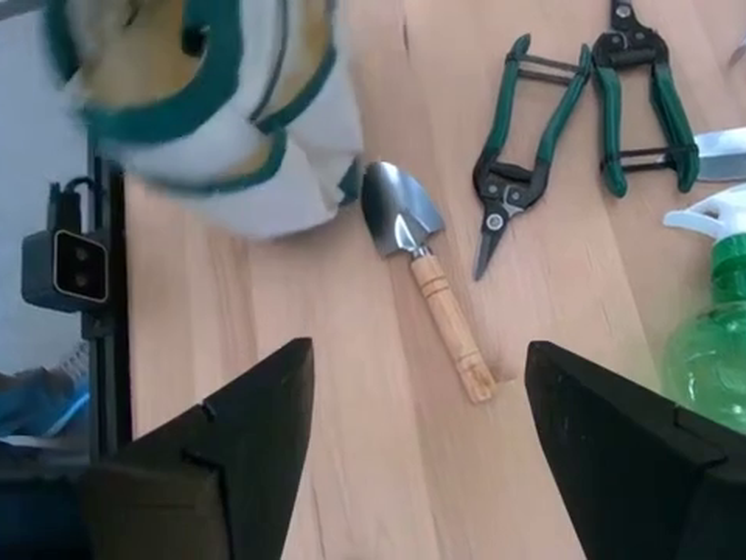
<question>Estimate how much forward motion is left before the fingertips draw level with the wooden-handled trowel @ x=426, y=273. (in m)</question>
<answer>Around 0.200 m to go.</answer>
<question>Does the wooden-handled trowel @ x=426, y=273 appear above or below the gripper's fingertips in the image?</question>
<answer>The wooden-handled trowel @ x=426, y=273 appears above the gripper's fingertips in the image.</answer>
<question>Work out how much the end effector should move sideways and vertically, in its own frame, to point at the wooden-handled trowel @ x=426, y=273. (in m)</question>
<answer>It's 0.019 m right and 0.052 m down.</answer>
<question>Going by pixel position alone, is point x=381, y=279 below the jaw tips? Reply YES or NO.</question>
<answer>NO.</answer>
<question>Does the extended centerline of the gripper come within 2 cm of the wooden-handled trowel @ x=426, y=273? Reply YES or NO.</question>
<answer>NO</answer>
